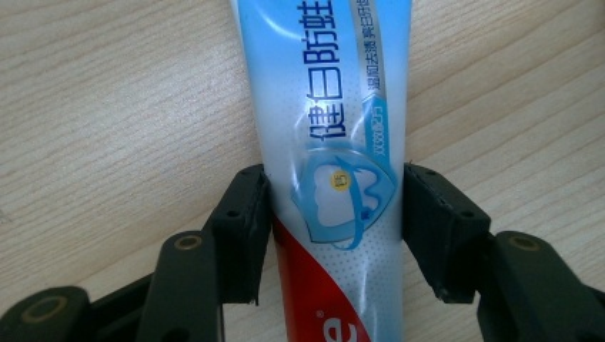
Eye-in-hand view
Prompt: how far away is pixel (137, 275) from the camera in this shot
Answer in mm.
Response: Approximately 116 mm.

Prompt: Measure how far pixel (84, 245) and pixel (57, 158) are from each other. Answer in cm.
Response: Approximately 3.3 cm.

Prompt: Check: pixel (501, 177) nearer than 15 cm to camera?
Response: Yes.

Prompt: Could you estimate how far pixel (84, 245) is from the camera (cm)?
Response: Approximately 11.3 cm.

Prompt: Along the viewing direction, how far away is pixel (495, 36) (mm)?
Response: Approximately 105 mm.

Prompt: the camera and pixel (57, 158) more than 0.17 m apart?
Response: No.

